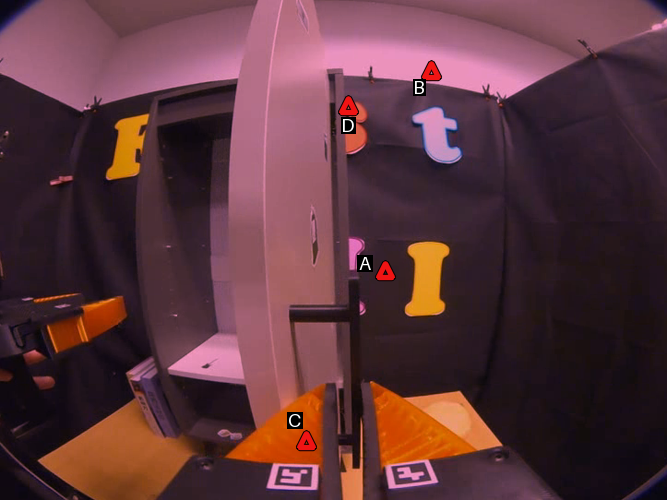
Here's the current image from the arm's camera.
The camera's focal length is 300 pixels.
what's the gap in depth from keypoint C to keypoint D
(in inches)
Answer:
approximately 31.1 inches
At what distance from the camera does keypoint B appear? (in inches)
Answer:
approximately 36.6 inches
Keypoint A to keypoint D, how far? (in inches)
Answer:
approximately 24.6 inches
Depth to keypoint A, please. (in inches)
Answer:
approximately 36.4 inches
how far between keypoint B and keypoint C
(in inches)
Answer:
approximately 50.6 inches
